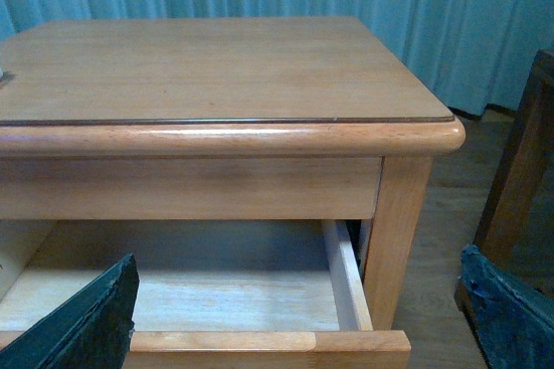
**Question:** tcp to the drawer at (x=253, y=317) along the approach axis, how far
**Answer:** Looks like 183 millimeters.

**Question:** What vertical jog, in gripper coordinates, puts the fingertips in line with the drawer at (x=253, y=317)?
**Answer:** It's 234 millimeters down in the gripper's frame.

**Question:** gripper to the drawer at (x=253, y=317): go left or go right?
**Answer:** For the drawer at (x=253, y=317), it's left.

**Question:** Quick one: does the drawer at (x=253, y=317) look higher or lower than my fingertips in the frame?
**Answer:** In the frame, the drawer at (x=253, y=317) appears lower than the fingertips.

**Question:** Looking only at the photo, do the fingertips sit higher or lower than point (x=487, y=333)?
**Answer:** In the photo, the fingertips appear higher than point (x=487, y=333).

